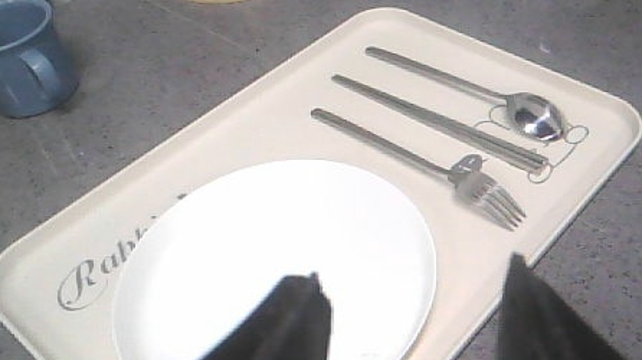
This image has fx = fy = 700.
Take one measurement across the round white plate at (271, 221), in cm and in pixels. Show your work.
Actual size ~ 17.9 cm
Opposite edges: (125, 264), (430, 299)
Size in the image = sqrt((430 - 125)**2 + (299 - 264)**2) = 307 px
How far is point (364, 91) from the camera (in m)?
0.55
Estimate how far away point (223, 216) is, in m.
0.45
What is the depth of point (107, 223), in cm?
46.6
